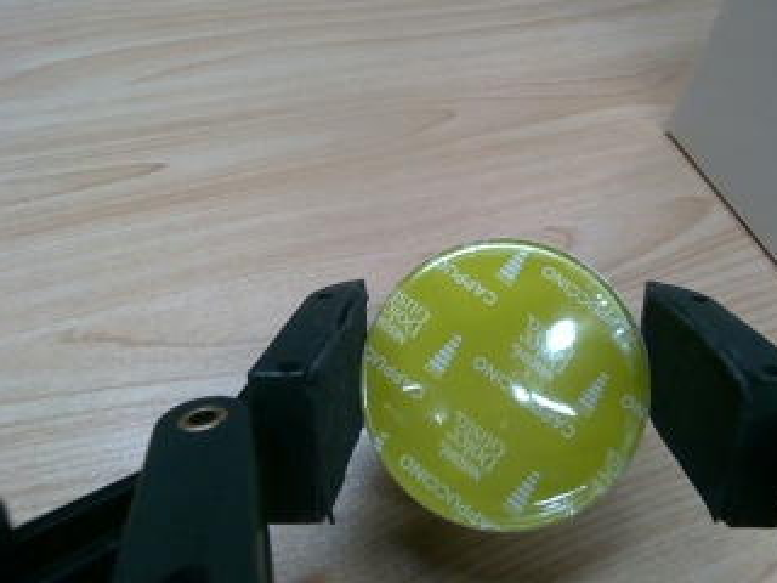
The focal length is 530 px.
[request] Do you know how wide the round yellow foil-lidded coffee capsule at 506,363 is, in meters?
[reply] 0.05 m
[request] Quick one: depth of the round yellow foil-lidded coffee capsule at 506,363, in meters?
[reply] 0.08 m
